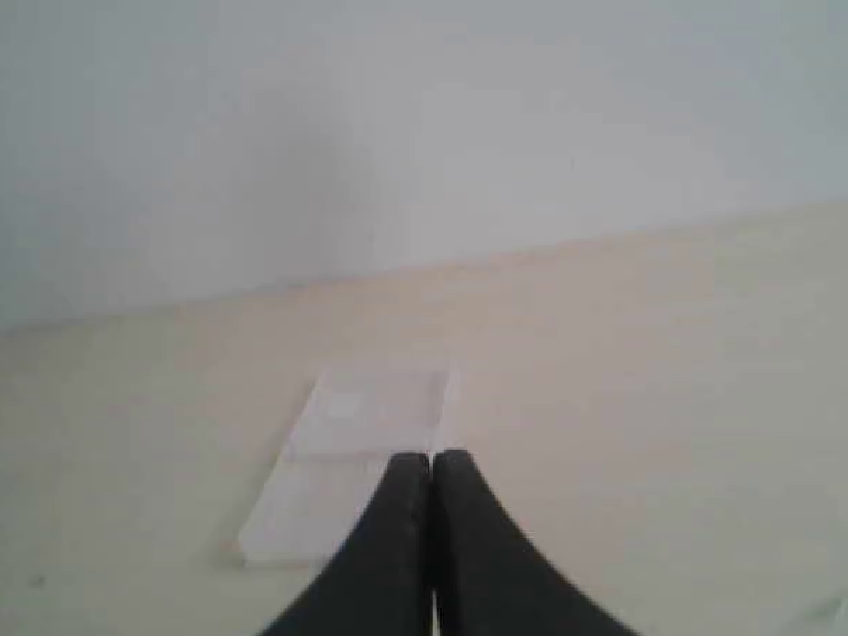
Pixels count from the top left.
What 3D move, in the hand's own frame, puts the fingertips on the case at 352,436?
46 millimeters left, then 180 millimeters down, then 326 millimeters forward.
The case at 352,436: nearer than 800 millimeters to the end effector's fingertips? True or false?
True.
